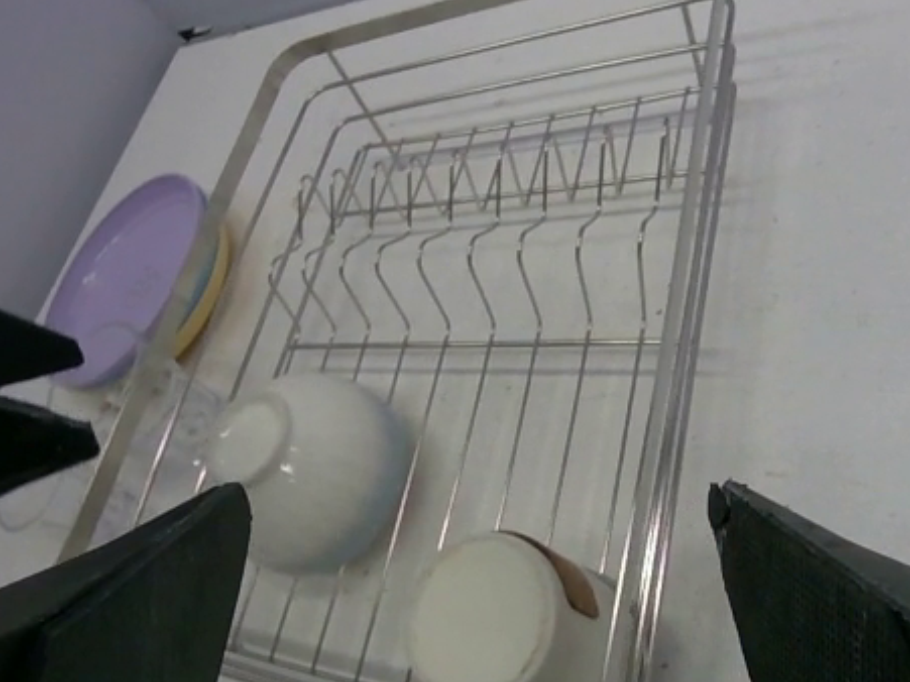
Would the cup at (x=509, y=622) be too far for the gripper if its fingertips can move just 3 inches? Answer in JSON.
Answer: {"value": true}
Sideways direction to move the gripper away from the white bowl at (x=315, y=448)? Answer in JSON.
Answer: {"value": "right"}
Seen from the camera, does the white bowl at (x=315, y=448) have to move closer or farther to get over to the cup at (x=509, y=622)? Answer in JSON.
Answer: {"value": "closer"}
The white bowl at (x=315, y=448) remains still. In the picture, must the cup at (x=509, y=622) travel down or up to get to it? Answer in JSON.
Answer: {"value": "up"}
